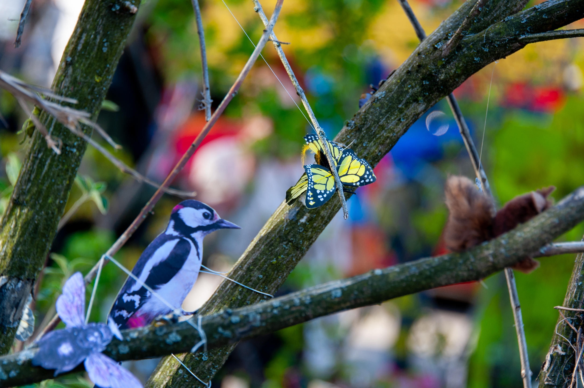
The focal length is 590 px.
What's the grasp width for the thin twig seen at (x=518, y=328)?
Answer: 0.7 centimetres
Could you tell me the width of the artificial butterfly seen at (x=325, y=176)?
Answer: 7.7 centimetres
